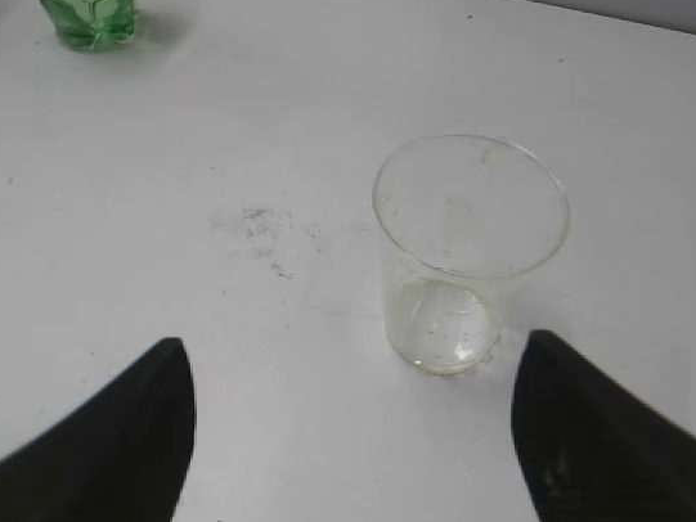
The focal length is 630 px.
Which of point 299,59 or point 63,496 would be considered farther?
point 299,59

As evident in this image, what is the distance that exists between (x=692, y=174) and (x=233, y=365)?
283 millimetres

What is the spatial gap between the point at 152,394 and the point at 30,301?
246mm

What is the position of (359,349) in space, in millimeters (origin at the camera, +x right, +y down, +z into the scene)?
(5, 41, 294)

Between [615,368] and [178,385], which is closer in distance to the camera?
[178,385]

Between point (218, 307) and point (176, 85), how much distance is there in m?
0.176

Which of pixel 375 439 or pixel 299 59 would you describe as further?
pixel 299 59

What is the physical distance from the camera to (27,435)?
0.269 m

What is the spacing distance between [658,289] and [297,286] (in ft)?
0.596

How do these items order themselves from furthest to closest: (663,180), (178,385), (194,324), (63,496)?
(663,180) > (194,324) > (178,385) > (63,496)

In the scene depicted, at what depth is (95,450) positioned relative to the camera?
80 millimetres

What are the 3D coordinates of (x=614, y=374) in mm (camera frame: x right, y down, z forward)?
(122, 52, 289)

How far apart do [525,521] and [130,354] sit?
184 mm

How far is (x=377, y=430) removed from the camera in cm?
27.1

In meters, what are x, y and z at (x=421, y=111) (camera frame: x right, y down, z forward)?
(0.046, -0.095, 0.398)

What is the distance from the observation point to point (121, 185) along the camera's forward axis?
0.355 metres

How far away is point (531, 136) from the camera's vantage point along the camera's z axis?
38.5 centimetres

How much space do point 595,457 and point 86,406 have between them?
73 mm

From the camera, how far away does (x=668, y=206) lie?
352mm

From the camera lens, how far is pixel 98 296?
31.1 cm

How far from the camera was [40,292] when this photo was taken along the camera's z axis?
12.27 inches

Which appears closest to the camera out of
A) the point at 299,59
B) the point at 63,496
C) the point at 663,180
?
the point at 63,496

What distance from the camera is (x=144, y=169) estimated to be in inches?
14.28
